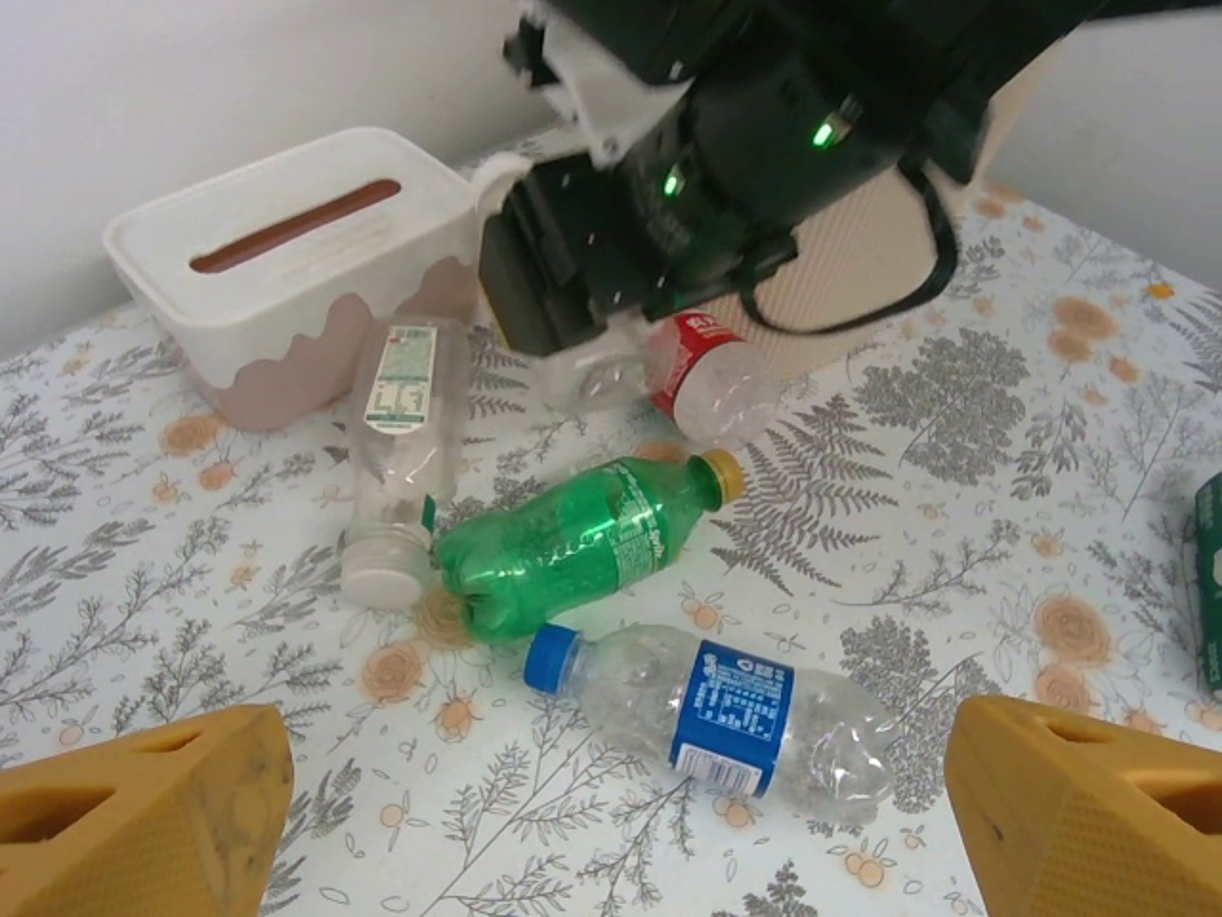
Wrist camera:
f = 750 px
The location of the yellow cap located at 732,482: how do I move the glossy green bottle located at 608,526 there, using the camera's left/right, up/down and forward/back? Answer in centimetres. Positive means right and down and forward. Return JSON.
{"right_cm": 6.5, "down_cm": -1.9, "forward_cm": 4.2}
Does the glossy green bottle stay within the width that fits between gripper fingers opened to 2.4 cm? Return JSON.
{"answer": false}
